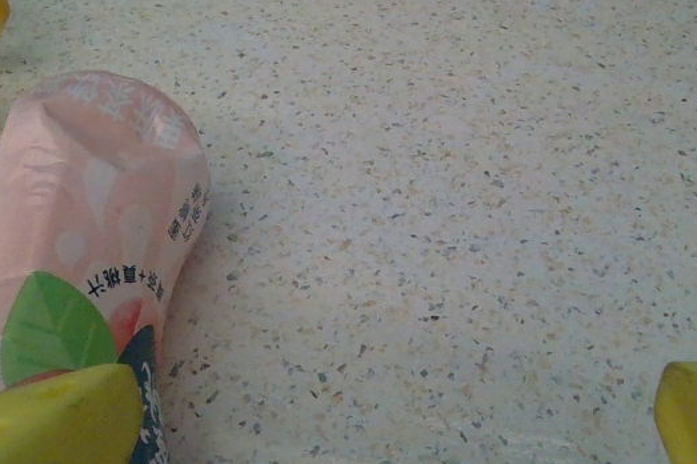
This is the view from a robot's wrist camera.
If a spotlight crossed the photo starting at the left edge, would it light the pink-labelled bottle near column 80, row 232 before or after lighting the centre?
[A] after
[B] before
[B] before

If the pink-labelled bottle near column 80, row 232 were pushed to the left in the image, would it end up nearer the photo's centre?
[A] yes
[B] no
[B] no

